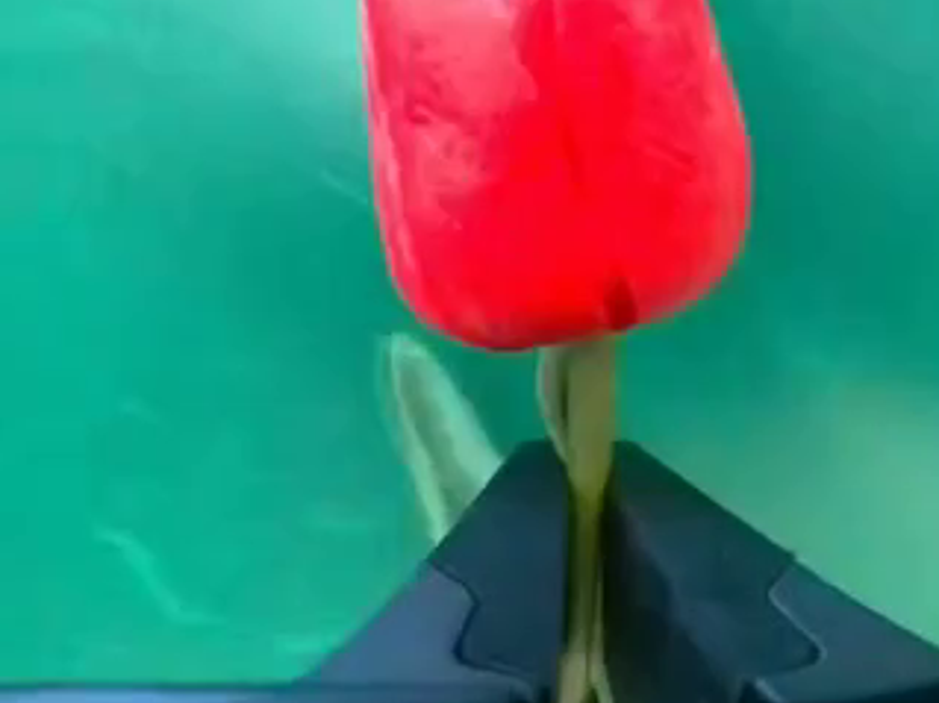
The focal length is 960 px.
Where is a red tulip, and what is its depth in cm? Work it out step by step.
Position in the image: (557, 125)
Opposite edges: (369, 97), (715, 45)
Size in the image = √((715 - 369)² + (97 - 45)²) = 350 px
Actual size ≈ 3.2 cm
Distance = focal length · actual size / size in the image = 960 · 3.2 / 350 = 8.8 cm
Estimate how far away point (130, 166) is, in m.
0.144
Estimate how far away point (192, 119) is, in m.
0.142
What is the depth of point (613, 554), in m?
0.089
